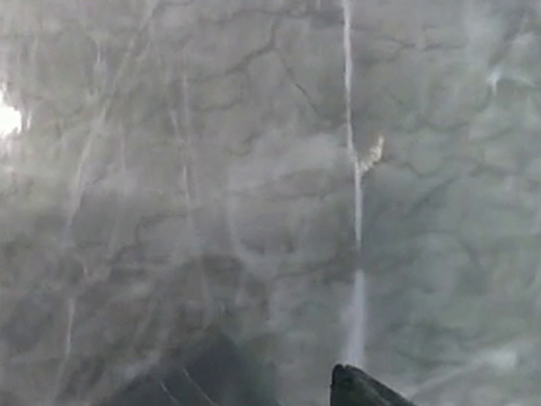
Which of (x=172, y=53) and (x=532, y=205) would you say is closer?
(x=172, y=53)

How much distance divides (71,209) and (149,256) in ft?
0.066

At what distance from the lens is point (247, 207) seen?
0.564ft

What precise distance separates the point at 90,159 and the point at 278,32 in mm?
48

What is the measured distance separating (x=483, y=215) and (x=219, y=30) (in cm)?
7.5

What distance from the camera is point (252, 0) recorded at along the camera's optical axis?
0.545 feet

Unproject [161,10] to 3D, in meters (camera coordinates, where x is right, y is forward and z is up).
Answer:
(-0.023, 0.161, 0.040)

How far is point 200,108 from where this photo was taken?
6.54 inches

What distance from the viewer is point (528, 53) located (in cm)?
18.3

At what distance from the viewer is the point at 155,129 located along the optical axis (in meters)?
0.164

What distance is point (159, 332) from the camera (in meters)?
0.171

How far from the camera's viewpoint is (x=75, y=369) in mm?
167

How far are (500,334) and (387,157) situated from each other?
54 mm

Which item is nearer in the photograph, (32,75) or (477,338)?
(32,75)

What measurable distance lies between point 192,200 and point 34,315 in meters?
0.043

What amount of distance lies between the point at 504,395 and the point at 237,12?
11.4 centimetres

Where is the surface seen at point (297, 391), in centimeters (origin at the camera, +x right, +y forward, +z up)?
(0.6, 18.1, -4.5)

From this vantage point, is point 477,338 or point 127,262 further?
point 477,338

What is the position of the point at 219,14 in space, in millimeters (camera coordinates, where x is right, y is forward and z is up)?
(-11, 165, 39)

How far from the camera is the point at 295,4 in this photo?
16.8 centimetres

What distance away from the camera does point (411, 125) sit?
0.179 m
